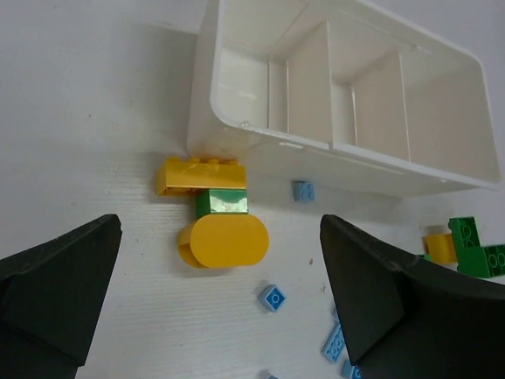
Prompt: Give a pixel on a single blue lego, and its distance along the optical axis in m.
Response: (304, 191), 0.32 metres

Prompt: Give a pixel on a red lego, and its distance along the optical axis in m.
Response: I'd need a view that shows the red lego, and this one doesn't.

